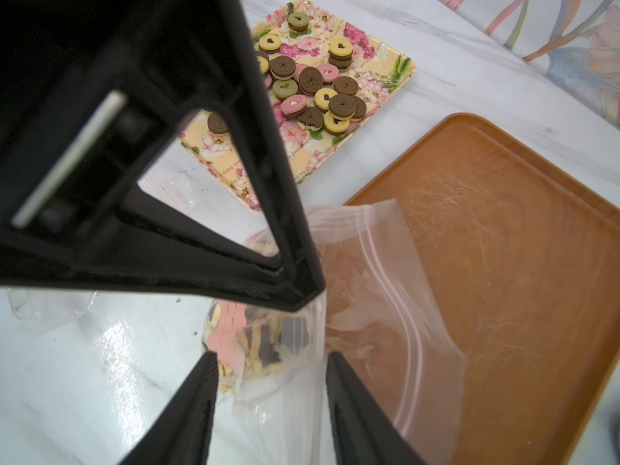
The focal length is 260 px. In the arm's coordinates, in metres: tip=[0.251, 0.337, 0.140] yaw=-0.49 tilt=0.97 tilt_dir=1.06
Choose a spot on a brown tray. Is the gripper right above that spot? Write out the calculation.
Brown tray: pixel (537, 259)
Where the gripper would land: (268, 375)
Error right in the picture ≈ 0.249 m
Error up in the picture ≈ 0.091 m
Picture right, in the arm's axes = (cos(yaw), sin(yaw)) = (cos(-0.49), sin(-0.49)) = (0.882, -0.471)
Picture up, in the arm's axes = (-sin(yaw), cos(yaw)) = (0.471, 0.882)
Move = error right × picture right + error up × picture up = 0.249 × (0.882, -0.471) + 0.091 × (0.471, 0.882) = (0.262, -0.037) m
Goal = tip + move = (0.251, 0.337) + (0.262, -0.037) = (0.513, 0.300) m
Distance to move = √(0.262² + (-0.037)²) = 0.265 m
Lined up (within 0.02 m)? 0.265 ≥ 0.02, so no
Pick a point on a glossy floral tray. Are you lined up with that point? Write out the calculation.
Glossy floral tray: pixel (382, 68)
Where the gripper would land: (268, 375)
Error right in the picture ≈ 0.149 m
Error up in the picture ≈ 0.341 m
Picture right, in the arm's axes = (cos(yaw), sin(yaw)) = (cos(-0.49), sin(-0.49)) = (0.882, -0.471)
Picture up, in the arm's axes = (-sin(yaw), cos(yaw)) = (0.471, 0.882)
Move = error right × picture right + error up × picture up = 0.149 × (0.882, -0.471) + 0.341 × (0.471, 0.882) = (0.292, 0.231) m
Goal = tip + move = (0.251, 0.337) + (0.292, 0.231) = (0.543, 0.568) m
Distance to move = √(0.292² + 0.231²) = 0.372 m
Lined up (within 0.02 m)? 0.372 ≥ 0.02, so no
